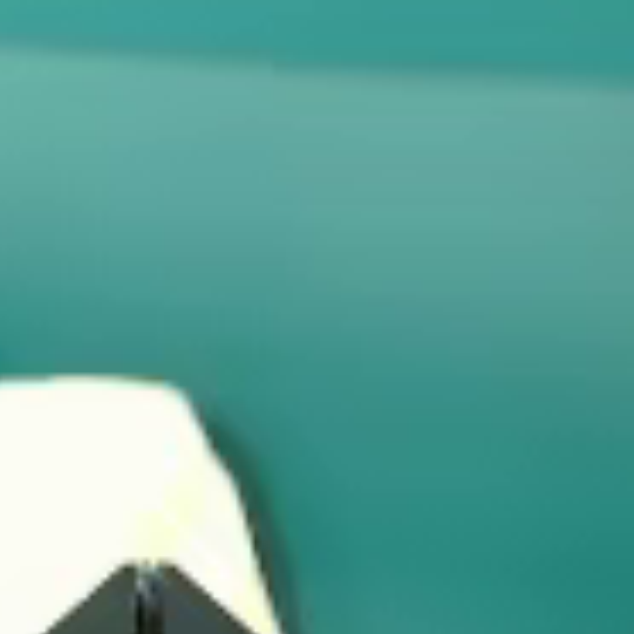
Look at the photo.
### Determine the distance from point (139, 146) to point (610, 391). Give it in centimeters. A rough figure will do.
27 centimeters

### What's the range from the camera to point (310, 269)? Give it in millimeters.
693 millimeters

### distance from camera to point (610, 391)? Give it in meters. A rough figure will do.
0.62 meters

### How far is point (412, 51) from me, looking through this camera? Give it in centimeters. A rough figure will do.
75 centimeters

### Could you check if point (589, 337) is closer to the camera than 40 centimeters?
no

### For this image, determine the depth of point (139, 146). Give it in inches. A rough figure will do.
30 inches

